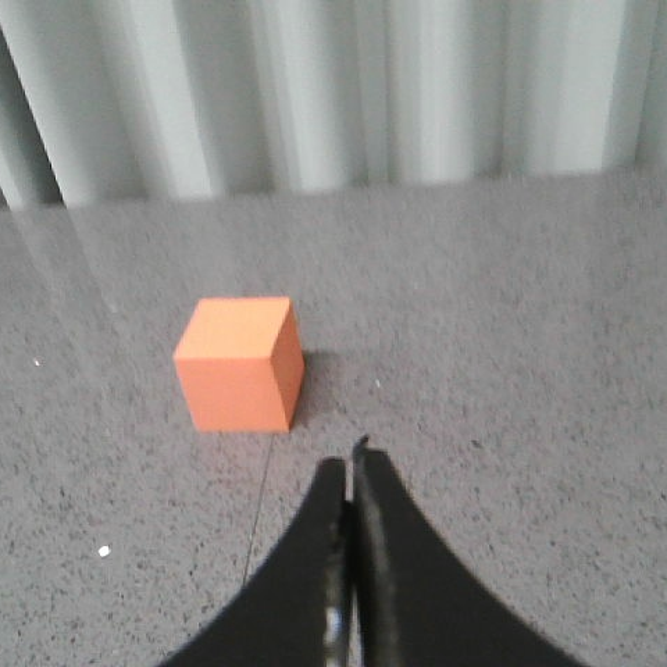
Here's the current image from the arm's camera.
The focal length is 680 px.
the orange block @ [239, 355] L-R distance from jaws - left by 6.4 cm
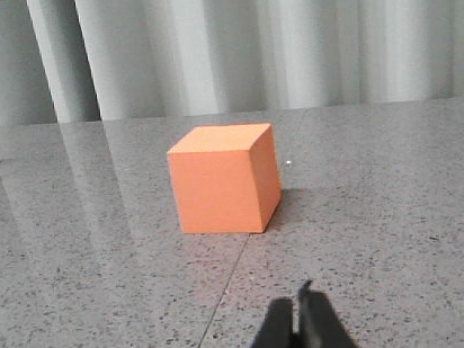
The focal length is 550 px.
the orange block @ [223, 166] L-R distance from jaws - left by 4.9 cm
